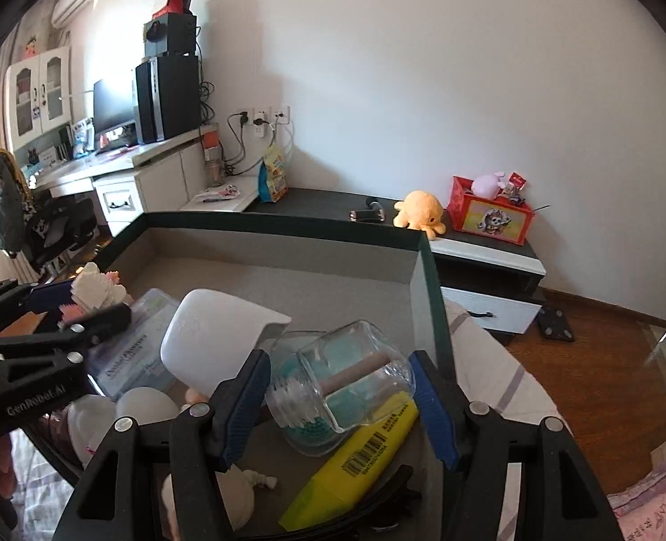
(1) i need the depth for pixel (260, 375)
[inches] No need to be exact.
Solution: ~4 inches
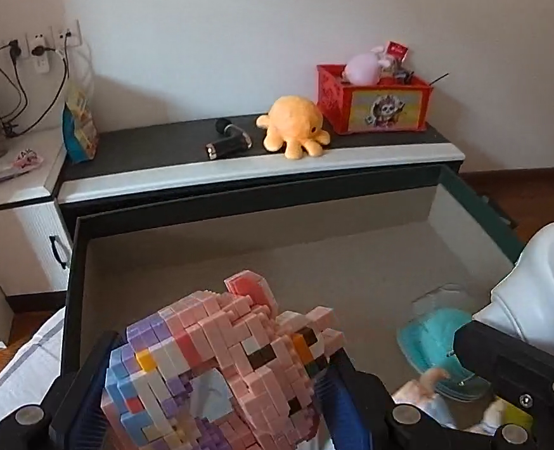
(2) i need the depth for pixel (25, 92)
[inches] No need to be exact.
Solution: ~38 inches
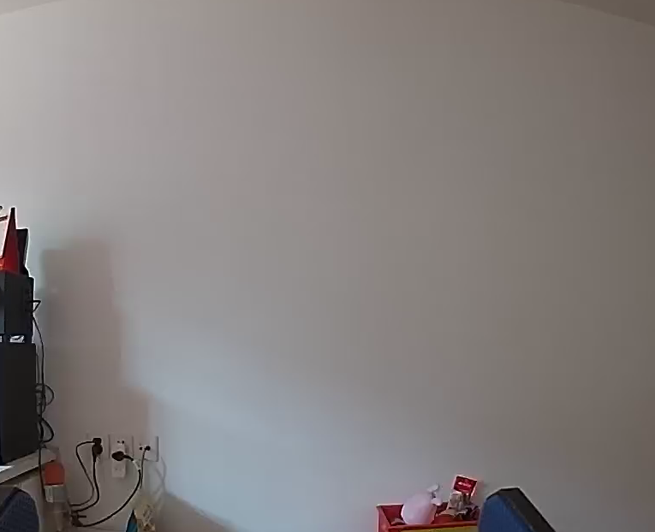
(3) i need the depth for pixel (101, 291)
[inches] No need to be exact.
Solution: ~65 inches
